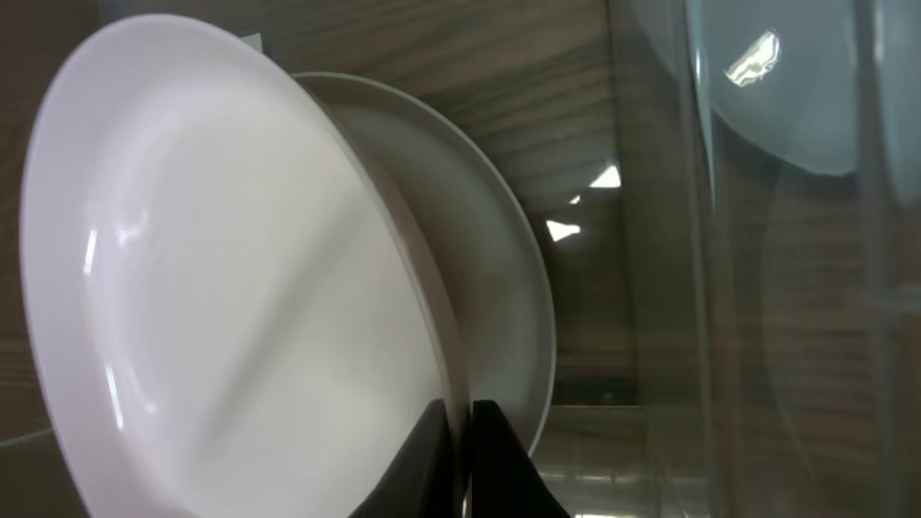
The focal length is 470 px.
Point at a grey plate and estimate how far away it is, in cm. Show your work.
Position in the image: (442, 173)
Endpoints: (373, 82), (549, 401)
Size in pixels = √((549 - 373)² + (401 - 82)²) = 364 px
Real size ≈ 14.6 cm
Depth = focal length · real size / size in pixels = 470 · 14.6 / 364 = 18.9 cm
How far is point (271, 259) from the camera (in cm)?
13.1
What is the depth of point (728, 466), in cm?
16.3
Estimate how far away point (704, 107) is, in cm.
15.8
